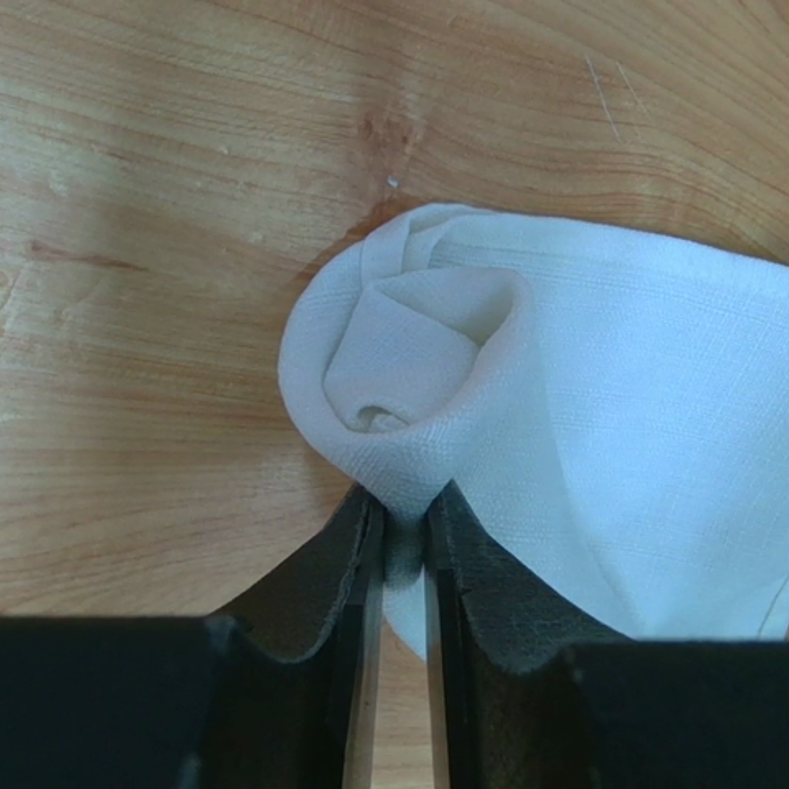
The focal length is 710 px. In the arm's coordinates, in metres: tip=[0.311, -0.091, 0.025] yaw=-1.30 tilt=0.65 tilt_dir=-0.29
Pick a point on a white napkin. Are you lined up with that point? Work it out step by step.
White napkin: pixel (674, 398)
Going straight down, the gripper lands at: (370, 447)
Error right in the image ≈ 0.086 m
Error up in the image ≈ 0.004 m
Image right, in the arm's axes = (cos(yaw), sin(yaw)) = (cos(-1.30), sin(-1.30)) = (0.267, -0.964)
Image up, in the arm's axes = (-sin(yaw), cos(yaw)) = (0.964, 0.267)
Move = error right × image right + error up × image up = 0.086 × (0.267, -0.964) + 0.004 × (0.964, 0.267) = (0.027, -0.082) m
New position = tip + move = (0.311, -0.091) + (0.027, -0.082) = (0.338, -0.173) m
Distance to move = √(0.027² + (-0.082)²) = 0.086 m
Lined up (within 0.02 m)? 0.086 ≥ 0.02, so no
